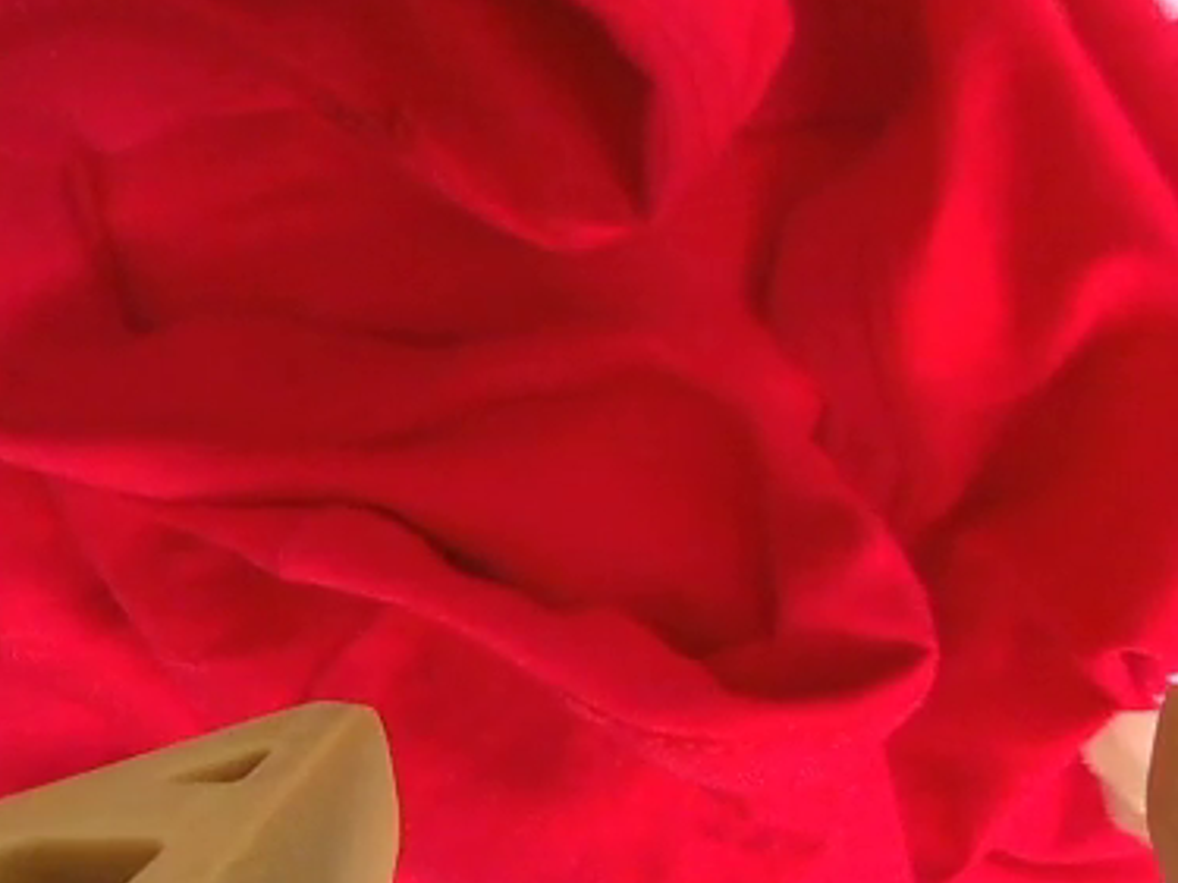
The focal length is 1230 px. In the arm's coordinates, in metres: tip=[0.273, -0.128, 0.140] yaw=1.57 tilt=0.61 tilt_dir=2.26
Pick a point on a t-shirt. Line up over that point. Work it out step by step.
T-shirt: pixel (548, 344)
Spot straight below the gripper: (560, 578)
Error right in the image: about 0.009 m
Error up in the image: about 0.022 m
Image right, in the arm's axes = (cos(yaw), sin(yaw)) = (cos(1.57), sin(1.57)) = (0.001, 1.000)
Image up, in the arm's axes = (-sin(yaw), cos(yaw)) = (-1.000, 0.001)
Move = error right * image right + error up * image up = 0.009 * (0.001, 1.000) + 0.022 * (-1.000, 0.001) = (-0.022, 0.009) m
Target = tip + move = (0.273, -0.128) + (-0.022, 0.009) = (0.251, -0.119) m
Distance to move = sqrt((-0.022)^2 + 0.009^2) = 0.024 m
Already lined up (within 0.02 m)? 0.024 >= 0.02, so no
